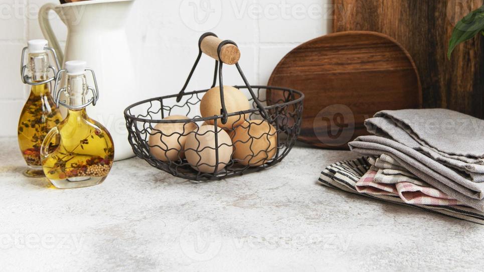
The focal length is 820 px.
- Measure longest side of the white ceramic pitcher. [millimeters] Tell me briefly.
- Around 179 mm, longest side.
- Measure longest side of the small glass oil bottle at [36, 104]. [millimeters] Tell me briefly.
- Around 147 mm, longest side.
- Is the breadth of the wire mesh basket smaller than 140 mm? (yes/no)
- no
